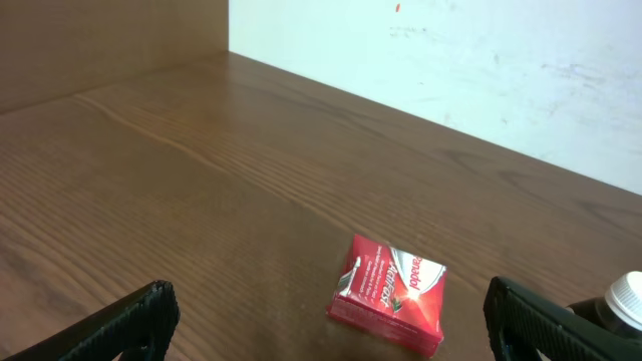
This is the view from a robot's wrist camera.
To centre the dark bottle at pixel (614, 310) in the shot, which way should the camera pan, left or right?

right

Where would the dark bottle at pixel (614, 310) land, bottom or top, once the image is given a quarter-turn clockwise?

bottom

